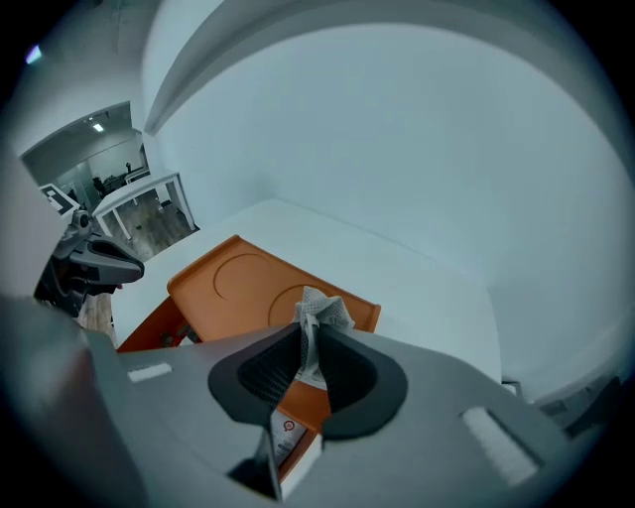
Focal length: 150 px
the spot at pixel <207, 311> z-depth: 14.4 cm
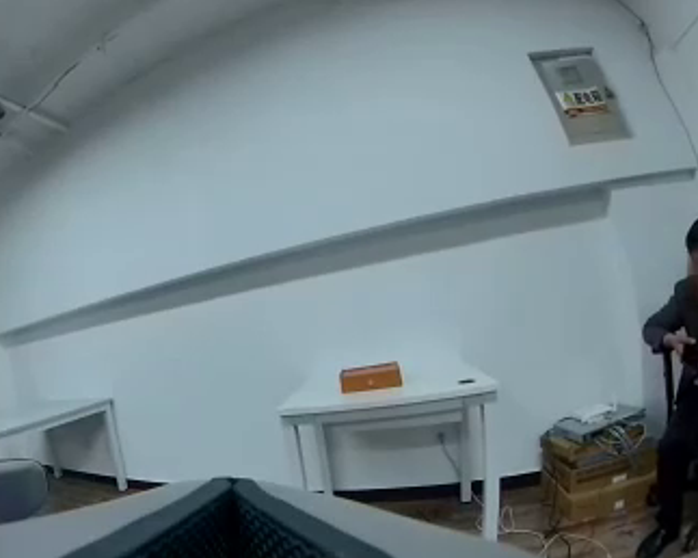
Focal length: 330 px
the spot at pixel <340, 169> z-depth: 178.8 cm
